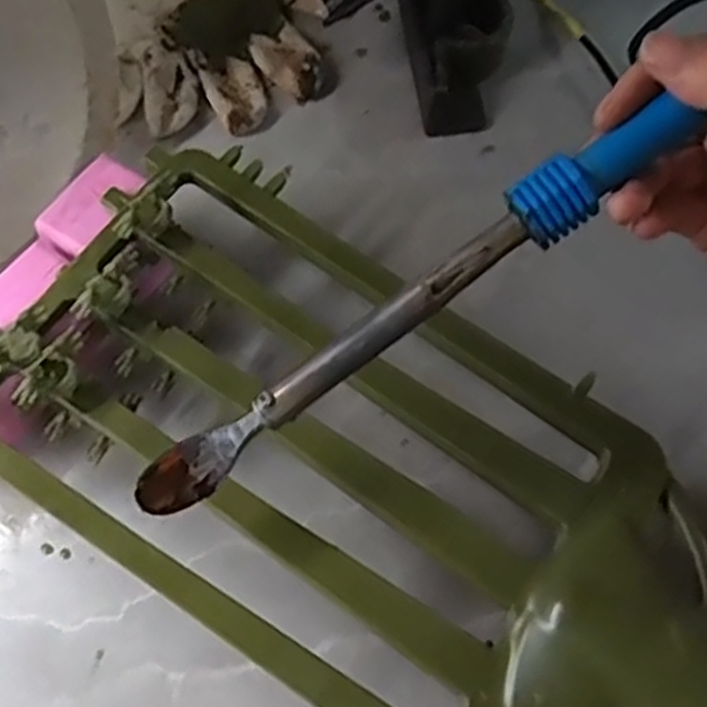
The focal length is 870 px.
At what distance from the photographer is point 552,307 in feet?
1.603

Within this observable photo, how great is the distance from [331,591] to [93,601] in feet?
0.424

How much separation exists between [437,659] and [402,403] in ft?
0.363

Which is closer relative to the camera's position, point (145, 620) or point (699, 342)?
point (145, 620)

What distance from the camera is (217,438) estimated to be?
0.338m

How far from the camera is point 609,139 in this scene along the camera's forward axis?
0.315 metres

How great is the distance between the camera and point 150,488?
33.1 centimetres

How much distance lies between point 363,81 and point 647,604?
0.378m

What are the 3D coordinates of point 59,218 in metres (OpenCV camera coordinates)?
(-0.145, -0.066, 0.431)

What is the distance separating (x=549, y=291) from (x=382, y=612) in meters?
0.213

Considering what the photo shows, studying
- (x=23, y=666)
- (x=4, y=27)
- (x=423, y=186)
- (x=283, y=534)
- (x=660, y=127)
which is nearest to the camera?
(x=660, y=127)

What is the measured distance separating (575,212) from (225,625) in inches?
8.27

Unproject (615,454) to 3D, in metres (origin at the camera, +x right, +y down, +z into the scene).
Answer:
(0.118, 0.046, 0.390)

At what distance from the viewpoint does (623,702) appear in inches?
13.21

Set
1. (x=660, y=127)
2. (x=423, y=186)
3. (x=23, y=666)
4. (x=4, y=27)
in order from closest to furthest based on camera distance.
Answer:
(x=660, y=127) < (x=23, y=666) < (x=4, y=27) < (x=423, y=186)

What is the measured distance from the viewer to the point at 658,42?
29.4 cm

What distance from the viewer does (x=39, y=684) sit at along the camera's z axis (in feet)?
1.304

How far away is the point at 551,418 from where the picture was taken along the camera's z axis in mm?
405

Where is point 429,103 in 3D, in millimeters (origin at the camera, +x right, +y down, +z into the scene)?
(46, -150, 528)

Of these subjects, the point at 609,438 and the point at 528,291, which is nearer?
the point at 609,438

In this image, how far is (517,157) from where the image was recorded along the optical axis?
1.826 feet

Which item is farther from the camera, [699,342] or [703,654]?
[699,342]

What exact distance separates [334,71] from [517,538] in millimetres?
331
